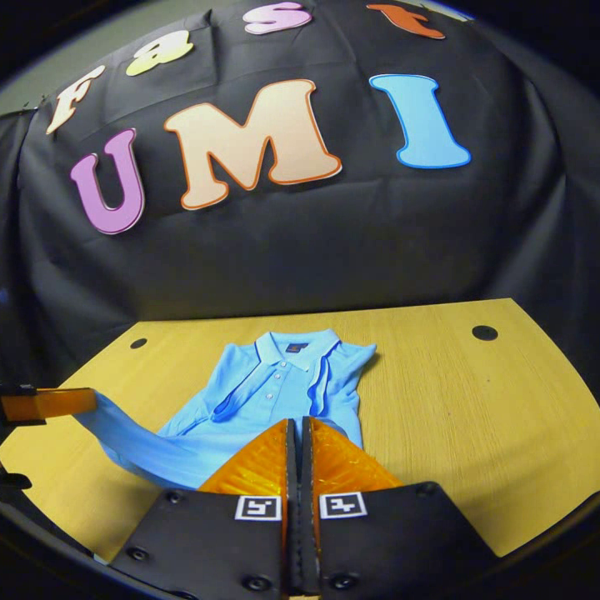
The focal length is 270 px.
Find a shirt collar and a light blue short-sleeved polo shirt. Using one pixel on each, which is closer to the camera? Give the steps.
Shirt collar: at (319, 340), depth ≈ 50.8 cm
Light blue short-sleeved polo shirt: at (282, 377), depth ≈ 42.5 cm
Compare the depths: 42.5 < 50.8
Closer: light blue short-sleeved polo shirt
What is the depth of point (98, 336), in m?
0.673
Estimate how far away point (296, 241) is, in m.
0.548
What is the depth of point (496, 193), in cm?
42.2
